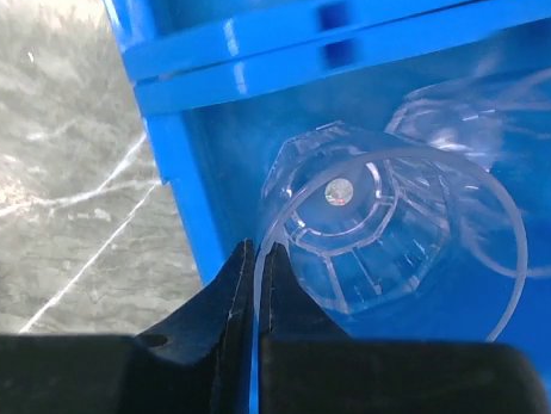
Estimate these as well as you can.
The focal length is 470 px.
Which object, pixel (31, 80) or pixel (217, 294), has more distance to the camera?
pixel (31, 80)
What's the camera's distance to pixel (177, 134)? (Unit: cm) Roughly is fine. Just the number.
19
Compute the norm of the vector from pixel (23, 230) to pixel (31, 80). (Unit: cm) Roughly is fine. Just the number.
8
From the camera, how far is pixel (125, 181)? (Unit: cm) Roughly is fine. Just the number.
24
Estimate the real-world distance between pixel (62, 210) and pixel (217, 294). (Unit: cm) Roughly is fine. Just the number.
17
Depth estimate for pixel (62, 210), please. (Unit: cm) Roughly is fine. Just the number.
24
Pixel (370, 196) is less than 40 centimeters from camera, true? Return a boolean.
True
